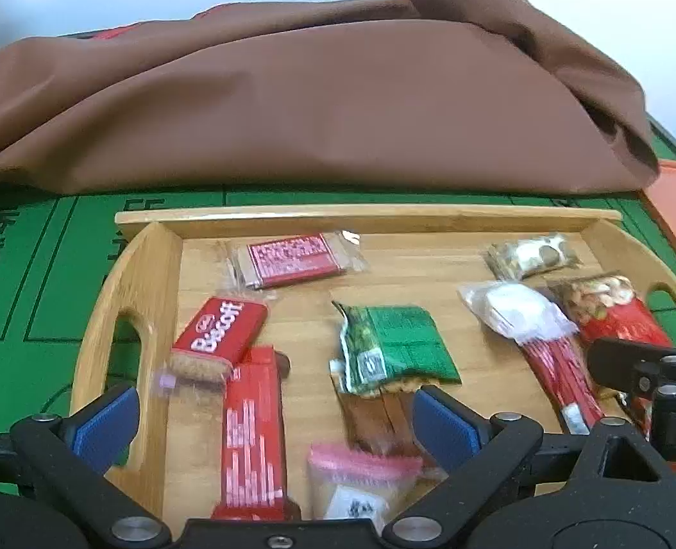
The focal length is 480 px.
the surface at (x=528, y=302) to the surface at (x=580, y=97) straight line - 0.356 meters
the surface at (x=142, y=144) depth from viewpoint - 0.315 meters
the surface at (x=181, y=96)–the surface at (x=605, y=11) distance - 0.931 meters
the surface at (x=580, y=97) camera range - 0.472 meters
